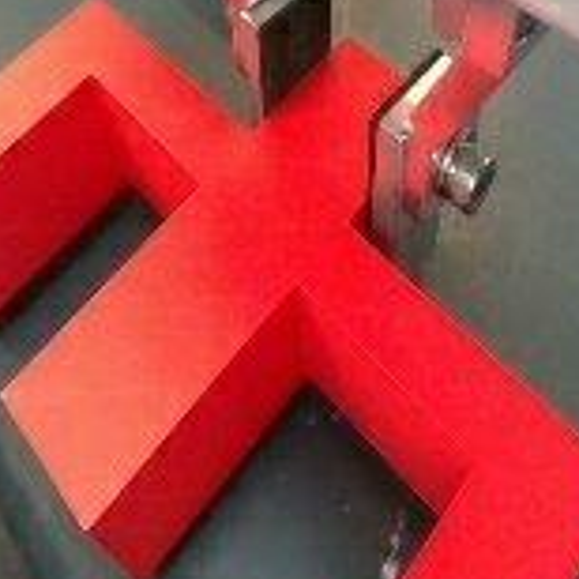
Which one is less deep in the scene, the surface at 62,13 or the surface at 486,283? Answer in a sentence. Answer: The nearer to the camera, of the surface at 62,13 and the surface at 486,283, is the surface at 486,283.
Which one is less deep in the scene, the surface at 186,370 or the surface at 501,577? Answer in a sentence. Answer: The nearer to the camera, of the surface at 186,370 and the surface at 501,577, is the surface at 501,577.
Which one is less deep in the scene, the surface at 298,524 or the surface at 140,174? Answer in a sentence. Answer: The nearer to the camera, of the surface at 298,524 and the surface at 140,174, is the surface at 298,524.
